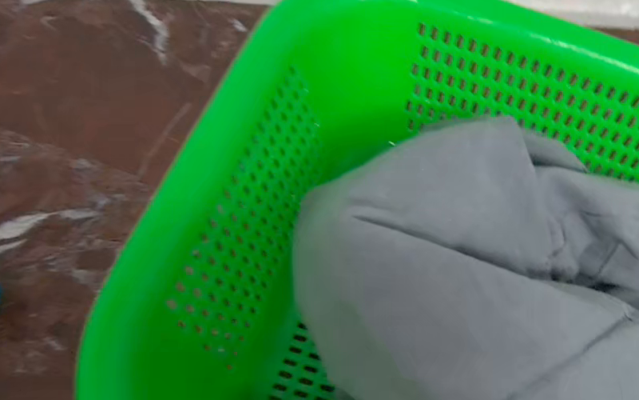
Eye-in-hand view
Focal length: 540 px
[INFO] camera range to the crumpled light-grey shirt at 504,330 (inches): 7
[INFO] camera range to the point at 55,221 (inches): 14
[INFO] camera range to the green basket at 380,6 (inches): 12
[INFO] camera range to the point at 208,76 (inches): 16
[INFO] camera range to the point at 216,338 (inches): 10
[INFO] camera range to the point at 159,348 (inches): 9
